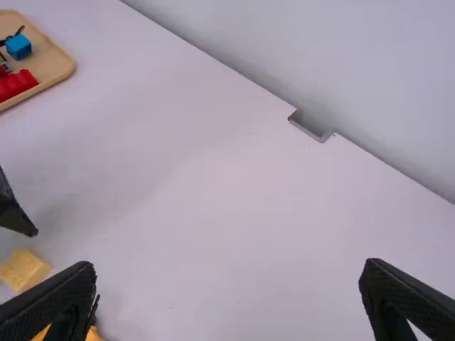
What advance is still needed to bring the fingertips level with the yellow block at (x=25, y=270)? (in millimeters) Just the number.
138
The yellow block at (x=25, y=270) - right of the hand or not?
no
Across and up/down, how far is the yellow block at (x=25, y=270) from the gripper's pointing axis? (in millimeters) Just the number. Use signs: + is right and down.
(-208, 138)
